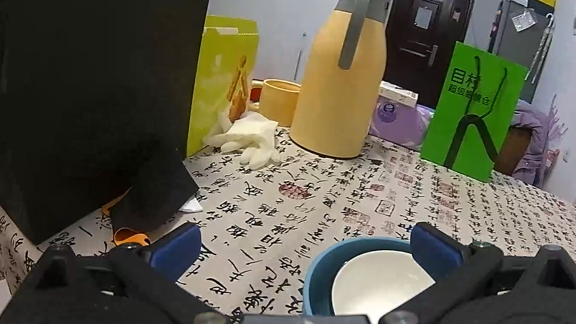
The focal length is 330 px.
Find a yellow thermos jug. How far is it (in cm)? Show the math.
Position in the image: (338, 96)
Opposite edges: (308, 58), (382, 76)
Size in the image = sqrt((382 - 308)^2 + (76 - 58)^2) = 76 px
True size: about 13.7 cm
Distance from the camera = focal length * true size / size in the image = 330 * 13.7 / 76 = 59.5 cm
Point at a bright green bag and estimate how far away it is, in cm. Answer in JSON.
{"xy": [465, 136], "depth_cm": 67.9}
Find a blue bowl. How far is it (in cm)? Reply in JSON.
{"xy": [326, 265], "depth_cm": 22.5}
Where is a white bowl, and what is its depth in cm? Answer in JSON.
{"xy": [375, 281], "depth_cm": 24.7}
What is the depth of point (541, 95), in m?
2.491
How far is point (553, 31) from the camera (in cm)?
244.5
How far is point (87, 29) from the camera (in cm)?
22.3
